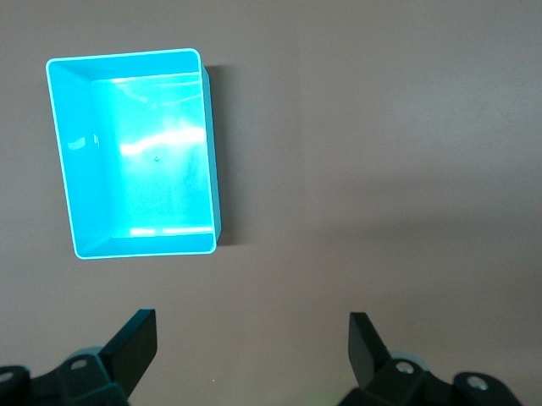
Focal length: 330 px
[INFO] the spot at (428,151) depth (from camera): 60 cm
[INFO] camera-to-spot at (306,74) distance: 59 cm
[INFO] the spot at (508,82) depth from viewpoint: 58 cm
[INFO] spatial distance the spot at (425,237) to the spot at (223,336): 45 cm
